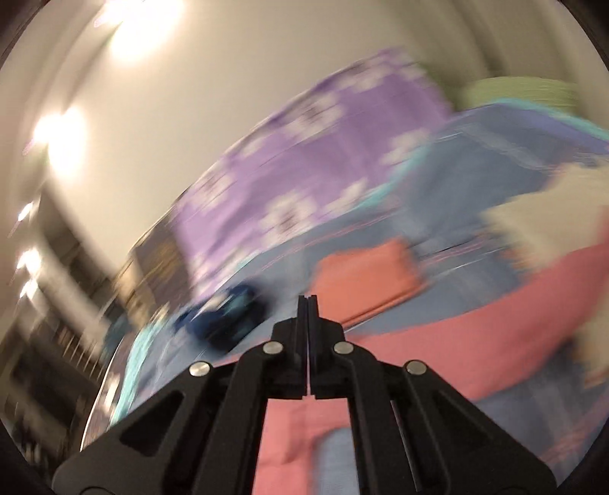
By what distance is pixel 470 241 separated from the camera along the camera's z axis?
0.30m

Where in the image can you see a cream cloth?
(541, 225)

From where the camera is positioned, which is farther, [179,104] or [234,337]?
[179,104]

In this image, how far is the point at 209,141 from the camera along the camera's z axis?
103.9 centimetres

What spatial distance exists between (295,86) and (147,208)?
110.4 centimetres

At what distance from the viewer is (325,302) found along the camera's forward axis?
370 mm

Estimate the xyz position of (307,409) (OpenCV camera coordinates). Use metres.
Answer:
(0.004, 0.206, 0.232)

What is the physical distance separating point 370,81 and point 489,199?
30.57 inches

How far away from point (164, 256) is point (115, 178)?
0.67 metres

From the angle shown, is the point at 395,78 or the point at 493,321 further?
the point at 395,78

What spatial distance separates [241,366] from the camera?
2.68 inches

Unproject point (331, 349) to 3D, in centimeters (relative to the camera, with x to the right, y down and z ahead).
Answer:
(1.0, 4.1, 8.1)

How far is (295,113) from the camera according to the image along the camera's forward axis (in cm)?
90.6

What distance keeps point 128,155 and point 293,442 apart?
1.57 metres

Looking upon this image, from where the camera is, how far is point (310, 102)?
88.4 centimetres

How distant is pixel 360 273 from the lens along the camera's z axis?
0.38m

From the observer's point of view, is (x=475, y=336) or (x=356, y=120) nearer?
(x=475, y=336)

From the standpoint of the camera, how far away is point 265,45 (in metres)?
0.85
